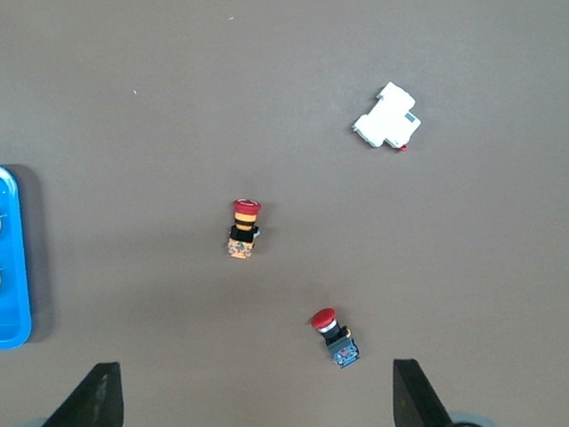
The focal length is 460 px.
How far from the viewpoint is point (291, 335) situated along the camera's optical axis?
67.9 centimetres

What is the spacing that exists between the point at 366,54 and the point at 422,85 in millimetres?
88

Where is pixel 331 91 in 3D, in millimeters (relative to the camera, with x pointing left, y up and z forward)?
(-64, 168, 630)

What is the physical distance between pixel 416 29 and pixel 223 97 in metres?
0.279

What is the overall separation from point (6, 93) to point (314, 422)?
25.69 inches

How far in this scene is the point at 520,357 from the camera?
670 millimetres

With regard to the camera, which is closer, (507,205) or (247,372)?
(507,205)

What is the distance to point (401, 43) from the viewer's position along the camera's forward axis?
0.618 meters

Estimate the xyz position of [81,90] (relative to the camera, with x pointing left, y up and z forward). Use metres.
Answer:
(0.284, 0.173, 0.641)

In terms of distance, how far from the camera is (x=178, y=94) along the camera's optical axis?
0.637 meters

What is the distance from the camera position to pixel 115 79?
0.637m

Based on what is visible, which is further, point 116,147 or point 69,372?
point 69,372

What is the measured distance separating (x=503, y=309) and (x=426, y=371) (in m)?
0.144

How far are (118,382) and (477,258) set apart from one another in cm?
59.8

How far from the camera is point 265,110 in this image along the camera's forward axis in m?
0.636

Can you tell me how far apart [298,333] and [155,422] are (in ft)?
0.852

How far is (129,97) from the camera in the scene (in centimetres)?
64.0

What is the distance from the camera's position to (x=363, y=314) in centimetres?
67.0

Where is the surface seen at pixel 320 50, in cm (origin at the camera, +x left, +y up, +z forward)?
(-4.9, 22.2, 62.3)

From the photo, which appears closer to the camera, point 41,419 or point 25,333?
point 25,333

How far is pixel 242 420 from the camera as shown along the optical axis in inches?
27.51
